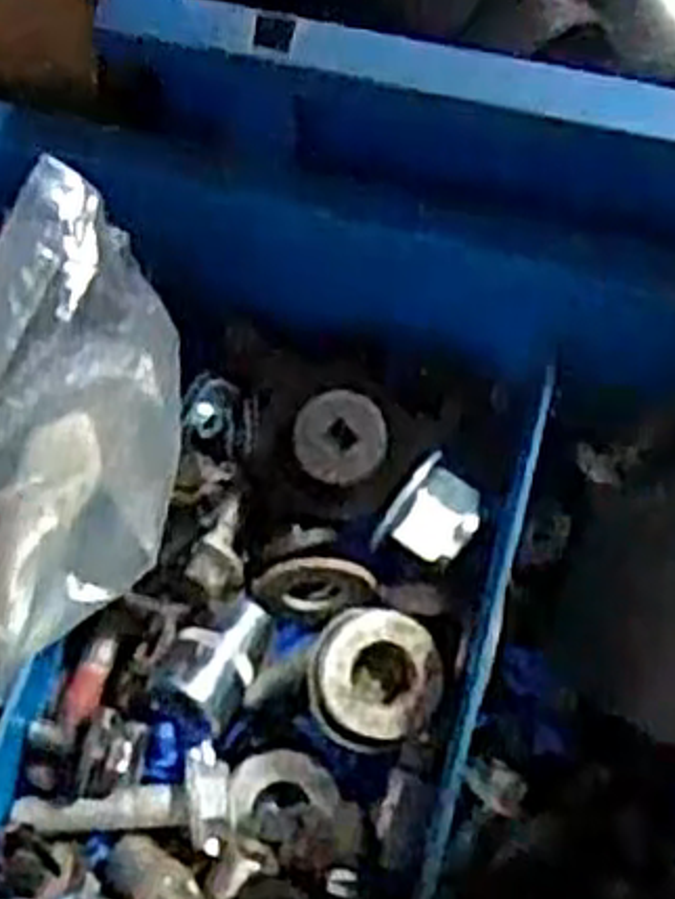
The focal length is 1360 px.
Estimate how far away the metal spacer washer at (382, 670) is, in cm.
26.1
